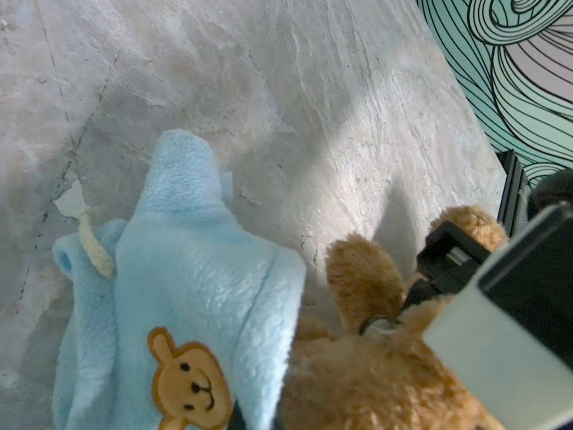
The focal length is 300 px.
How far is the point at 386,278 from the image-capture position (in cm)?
20.6

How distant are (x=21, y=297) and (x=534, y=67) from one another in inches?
29.21

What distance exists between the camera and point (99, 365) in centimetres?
10.4

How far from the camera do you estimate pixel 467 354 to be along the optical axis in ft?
0.269

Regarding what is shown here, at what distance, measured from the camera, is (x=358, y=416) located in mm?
107

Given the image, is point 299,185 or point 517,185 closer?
point 299,185

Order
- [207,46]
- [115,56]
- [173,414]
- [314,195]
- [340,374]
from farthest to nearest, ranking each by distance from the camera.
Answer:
1. [314,195]
2. [207,46]
3. [115,56]
4. [340,374]
5. [173,414]

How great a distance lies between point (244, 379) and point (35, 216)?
0.147m

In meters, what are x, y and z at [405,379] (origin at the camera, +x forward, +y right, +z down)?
(0.114, 0.042, 0.057)

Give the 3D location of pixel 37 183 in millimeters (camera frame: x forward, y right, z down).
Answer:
(151, -135, -16)

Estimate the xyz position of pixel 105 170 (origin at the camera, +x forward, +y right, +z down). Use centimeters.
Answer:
(17.5, -11.0, -2.5)

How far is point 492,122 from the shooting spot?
64.7 cm

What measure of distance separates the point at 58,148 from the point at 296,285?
0.160 m

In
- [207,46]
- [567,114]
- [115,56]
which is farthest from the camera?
[567,114]

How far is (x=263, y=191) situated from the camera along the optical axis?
0.814ft

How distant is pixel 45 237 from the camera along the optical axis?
14.8 centimetres

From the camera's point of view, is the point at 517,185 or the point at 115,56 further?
the point at 517,185

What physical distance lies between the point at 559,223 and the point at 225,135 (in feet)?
0.666

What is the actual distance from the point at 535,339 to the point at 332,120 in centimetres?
27.5

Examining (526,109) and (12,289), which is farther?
(526,109)

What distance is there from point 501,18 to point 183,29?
0.552m

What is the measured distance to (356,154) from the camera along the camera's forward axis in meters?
0.337

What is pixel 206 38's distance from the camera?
0.245 m
